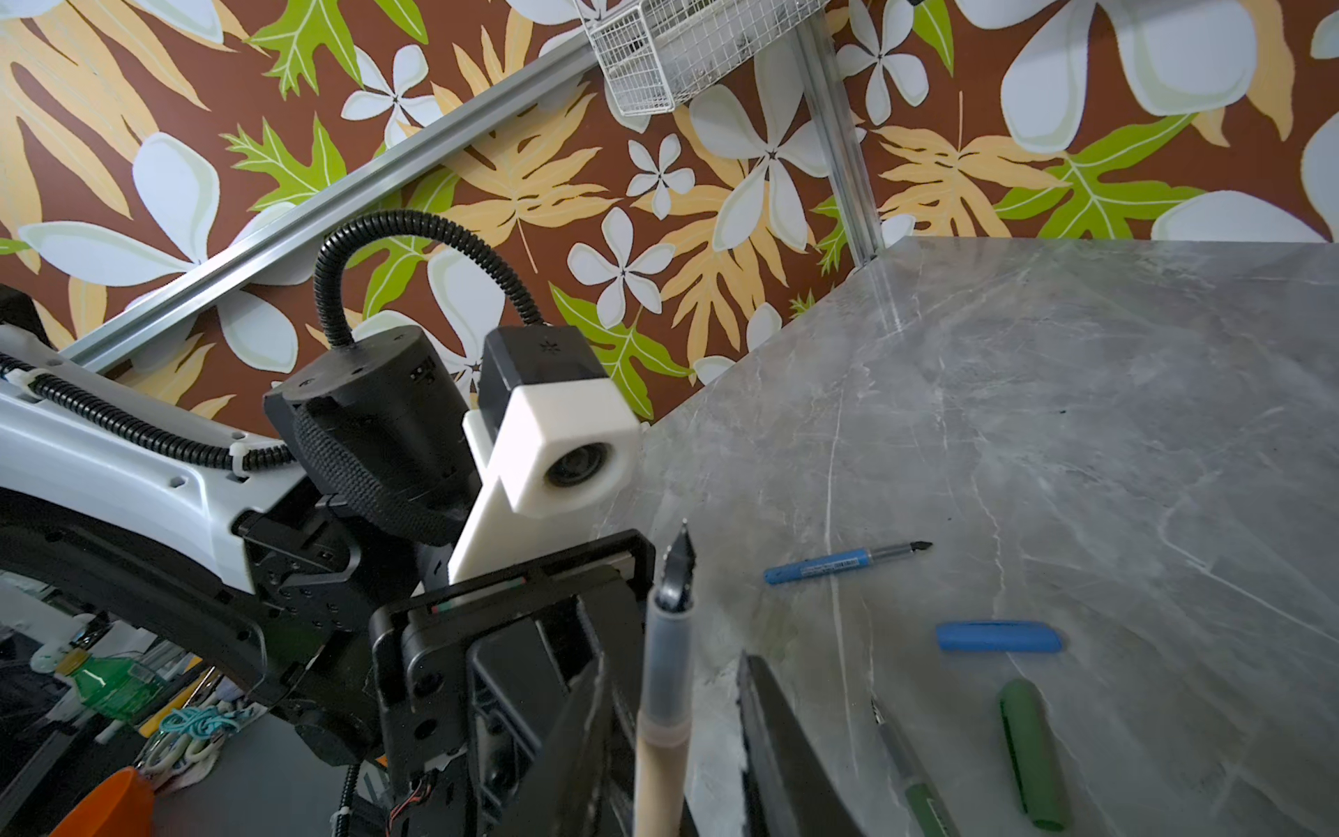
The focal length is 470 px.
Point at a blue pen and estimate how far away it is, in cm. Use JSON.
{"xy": [853, 559], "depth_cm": 34.4}
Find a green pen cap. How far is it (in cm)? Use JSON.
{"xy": [1029, 739], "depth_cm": 22.5}
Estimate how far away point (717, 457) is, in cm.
53.3
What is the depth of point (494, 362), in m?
0.12
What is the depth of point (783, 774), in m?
0.06
